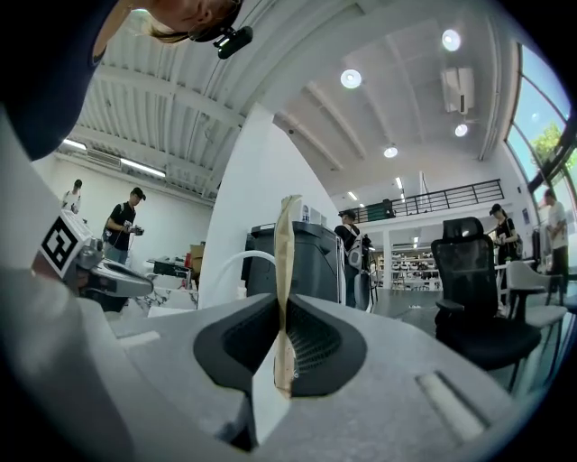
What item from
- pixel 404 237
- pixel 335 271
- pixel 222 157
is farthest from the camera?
pixel 404 237

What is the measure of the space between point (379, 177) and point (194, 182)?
6.700 m

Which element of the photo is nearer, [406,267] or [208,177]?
[208,177]

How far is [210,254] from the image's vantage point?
80.2 cm

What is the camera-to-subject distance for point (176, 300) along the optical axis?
0.689 meters

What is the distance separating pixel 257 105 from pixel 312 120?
4.279m

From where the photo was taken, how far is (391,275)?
403.0 cm

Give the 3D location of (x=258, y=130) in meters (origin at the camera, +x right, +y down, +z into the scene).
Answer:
(-0.276, -0.929, 1.108)

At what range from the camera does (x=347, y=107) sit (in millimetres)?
3505

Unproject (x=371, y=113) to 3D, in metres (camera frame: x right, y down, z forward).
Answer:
(2.894, -3.979, 3.392)

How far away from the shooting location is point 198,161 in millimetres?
2442

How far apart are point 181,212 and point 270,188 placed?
314.7 centimetres

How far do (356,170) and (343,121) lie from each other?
2291 mm

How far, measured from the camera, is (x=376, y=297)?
267.3 cm

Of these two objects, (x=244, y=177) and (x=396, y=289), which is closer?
(x=244, y=177)

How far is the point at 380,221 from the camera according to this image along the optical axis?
458.4 centimetres

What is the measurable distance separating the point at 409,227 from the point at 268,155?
201.35 inches

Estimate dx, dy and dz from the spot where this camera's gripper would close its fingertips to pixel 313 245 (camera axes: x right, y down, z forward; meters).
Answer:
(0.143, 0.037, 0.607)

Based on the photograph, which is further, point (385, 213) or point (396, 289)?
point (385, 213)

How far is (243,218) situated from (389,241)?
17.194 feet

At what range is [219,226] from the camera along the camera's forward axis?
0.834 m

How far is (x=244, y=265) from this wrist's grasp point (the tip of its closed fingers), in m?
0.945

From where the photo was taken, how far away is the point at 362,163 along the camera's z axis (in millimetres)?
5366

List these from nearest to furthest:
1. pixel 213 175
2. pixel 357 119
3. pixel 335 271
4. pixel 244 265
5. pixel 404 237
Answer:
1. pixel 335 271
2. pixel 244 265
3. pixel 213 175
4. pixel 357 119
5. pixel 404 237

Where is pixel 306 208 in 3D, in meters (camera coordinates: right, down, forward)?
(0.320, -0.350, 2.338)

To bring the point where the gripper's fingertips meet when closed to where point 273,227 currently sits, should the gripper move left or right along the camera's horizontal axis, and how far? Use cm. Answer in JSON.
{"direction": "left", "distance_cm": 7.2}

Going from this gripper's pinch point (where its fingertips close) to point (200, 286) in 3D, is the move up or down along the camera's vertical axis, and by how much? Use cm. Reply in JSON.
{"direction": "down", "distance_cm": 34.4}
